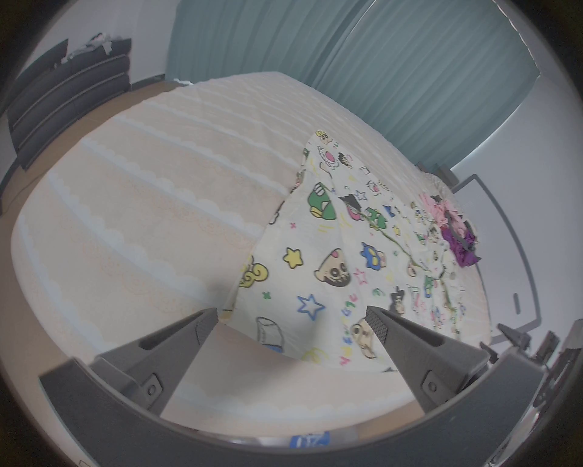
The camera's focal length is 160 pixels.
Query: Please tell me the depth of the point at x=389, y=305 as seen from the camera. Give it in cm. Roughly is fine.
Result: 18cm
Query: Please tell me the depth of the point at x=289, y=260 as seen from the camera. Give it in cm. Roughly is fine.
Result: 15cm
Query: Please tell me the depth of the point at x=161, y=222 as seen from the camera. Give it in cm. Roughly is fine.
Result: 12cm
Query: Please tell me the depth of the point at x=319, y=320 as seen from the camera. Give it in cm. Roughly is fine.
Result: 13cm
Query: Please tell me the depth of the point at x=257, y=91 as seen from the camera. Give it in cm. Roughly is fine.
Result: 40cm
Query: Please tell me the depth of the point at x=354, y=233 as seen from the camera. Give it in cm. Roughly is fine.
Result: 22cm
